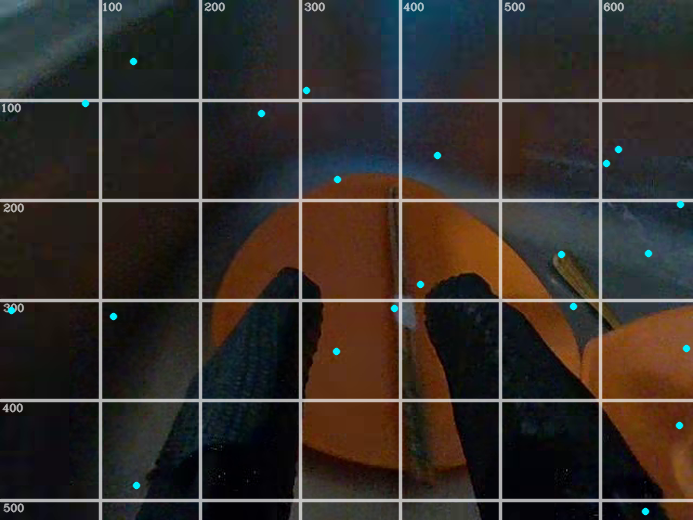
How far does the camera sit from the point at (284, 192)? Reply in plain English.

The point at (284, 192) sits about 33.0 cm away.

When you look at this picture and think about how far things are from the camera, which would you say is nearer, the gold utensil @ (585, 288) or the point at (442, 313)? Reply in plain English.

Pretty sure it's the point at (442, 313).

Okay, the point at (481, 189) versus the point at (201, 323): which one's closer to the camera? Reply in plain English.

The point at (201, 323), it seems.

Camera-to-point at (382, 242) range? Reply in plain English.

31.2 cm.

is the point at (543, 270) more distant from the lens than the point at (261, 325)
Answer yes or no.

Yes.

